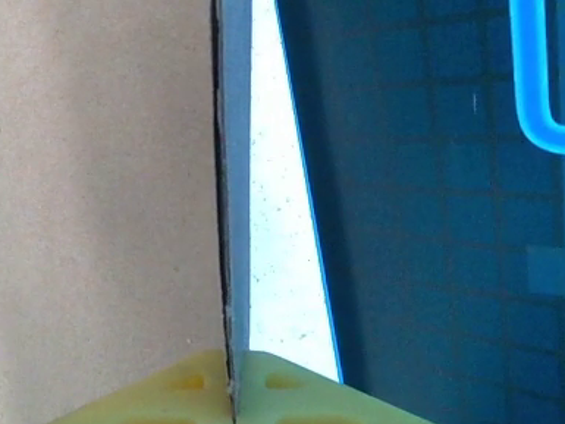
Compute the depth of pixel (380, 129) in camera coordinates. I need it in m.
0.401
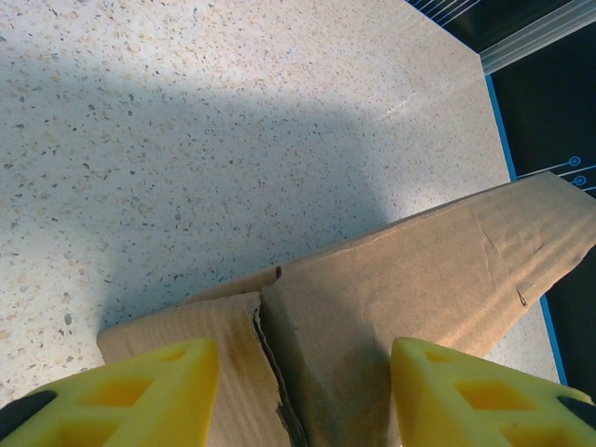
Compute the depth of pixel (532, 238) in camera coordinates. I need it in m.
0.206
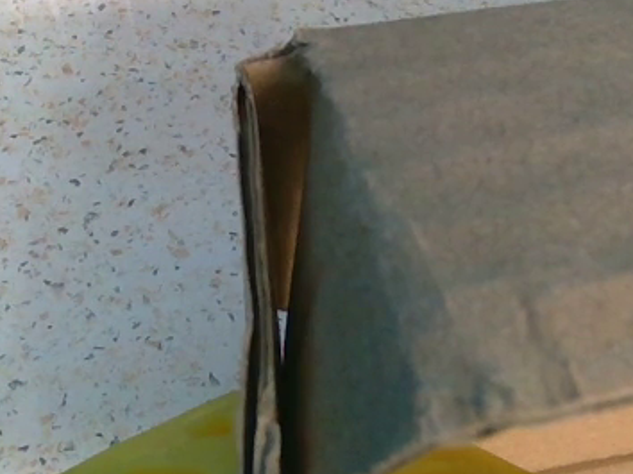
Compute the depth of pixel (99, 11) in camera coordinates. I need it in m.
0.273
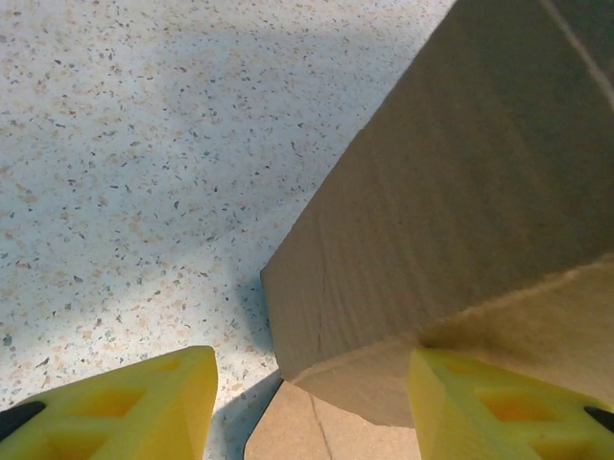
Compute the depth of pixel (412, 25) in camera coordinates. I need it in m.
0.351
